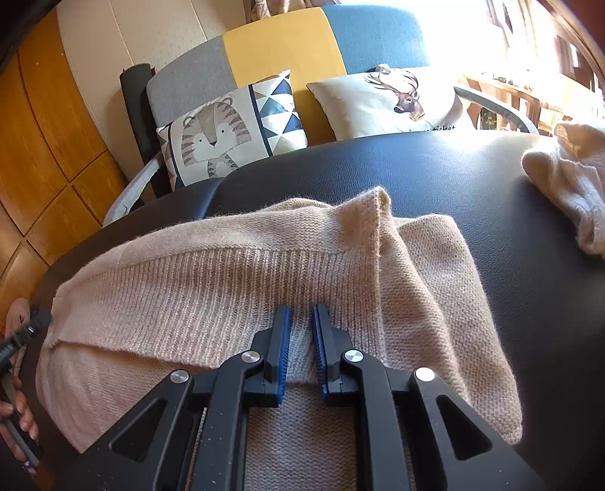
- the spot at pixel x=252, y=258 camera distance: 13.0 cm.
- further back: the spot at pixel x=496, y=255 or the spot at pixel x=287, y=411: The spot at pixel x=496, y=255.
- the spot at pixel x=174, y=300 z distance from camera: 12.7 cm.
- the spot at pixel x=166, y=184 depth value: 83.2 cm.
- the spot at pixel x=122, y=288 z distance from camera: 13.9 cm.
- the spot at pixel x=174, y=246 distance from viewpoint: 14.5 cm.
